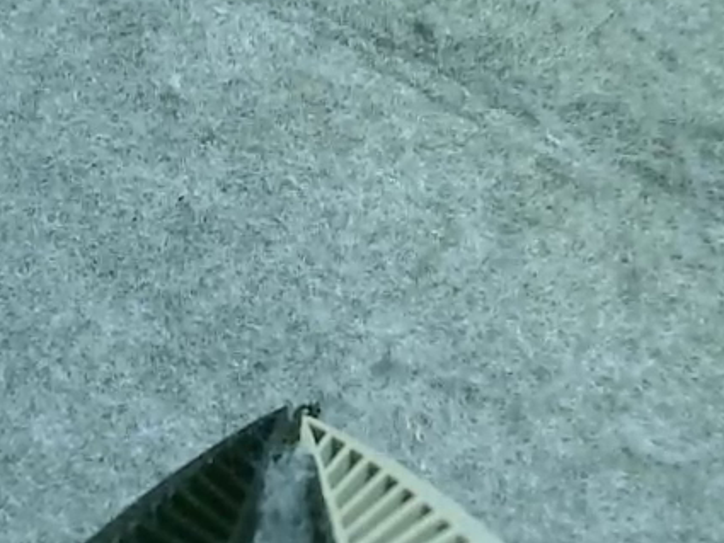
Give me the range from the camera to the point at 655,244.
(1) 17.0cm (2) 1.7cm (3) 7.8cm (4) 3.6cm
(1)
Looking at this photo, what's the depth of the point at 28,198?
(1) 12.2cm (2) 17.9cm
(2)
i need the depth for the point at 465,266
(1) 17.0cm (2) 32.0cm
(1)
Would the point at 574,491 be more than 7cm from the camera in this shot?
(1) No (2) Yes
(2)
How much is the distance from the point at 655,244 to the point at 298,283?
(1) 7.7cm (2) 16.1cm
(1)
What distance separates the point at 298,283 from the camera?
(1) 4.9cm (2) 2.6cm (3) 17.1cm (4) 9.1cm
(3)
